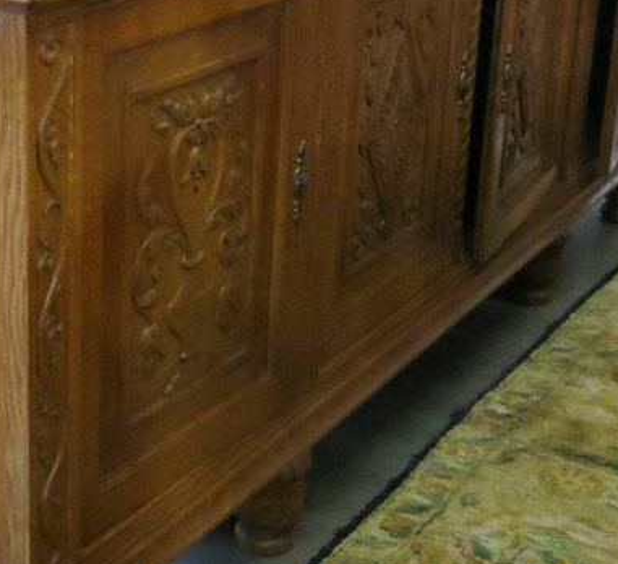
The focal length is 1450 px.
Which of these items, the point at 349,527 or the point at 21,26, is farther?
the point at 349,527

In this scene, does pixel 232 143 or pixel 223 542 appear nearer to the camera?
pixel 232 143

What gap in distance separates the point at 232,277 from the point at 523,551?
557 mm

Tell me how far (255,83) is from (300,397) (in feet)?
1.45

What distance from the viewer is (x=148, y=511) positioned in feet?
4.94

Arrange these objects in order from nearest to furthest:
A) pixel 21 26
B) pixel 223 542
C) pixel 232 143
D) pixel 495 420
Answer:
1. pixel 21 26
2. pixel 232 143
3. pixel 223 542
4. pixel 495 420

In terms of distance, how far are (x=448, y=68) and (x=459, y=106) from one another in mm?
82

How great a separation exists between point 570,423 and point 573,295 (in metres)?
0.55

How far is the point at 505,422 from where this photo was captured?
2.19 m

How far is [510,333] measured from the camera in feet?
8.32

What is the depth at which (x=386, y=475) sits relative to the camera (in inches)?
80.0

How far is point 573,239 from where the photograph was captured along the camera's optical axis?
9.78 feet

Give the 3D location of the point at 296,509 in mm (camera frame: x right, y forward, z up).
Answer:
(-17, 1821, -285)

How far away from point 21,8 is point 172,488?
607 mm

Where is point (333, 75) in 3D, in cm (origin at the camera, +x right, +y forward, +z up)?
(3, 169, 24)

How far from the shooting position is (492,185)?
2.24 m

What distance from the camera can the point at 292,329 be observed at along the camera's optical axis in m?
1.74

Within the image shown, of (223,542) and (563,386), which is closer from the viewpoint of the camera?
(223,542)

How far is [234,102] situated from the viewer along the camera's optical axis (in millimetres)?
1504

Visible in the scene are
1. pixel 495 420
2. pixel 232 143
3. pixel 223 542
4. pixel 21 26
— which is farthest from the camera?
pixel 495 420

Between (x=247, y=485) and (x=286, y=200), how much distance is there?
12.9 inches

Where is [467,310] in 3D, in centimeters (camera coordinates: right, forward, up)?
(24, 222, -4)

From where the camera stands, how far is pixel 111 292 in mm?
1384
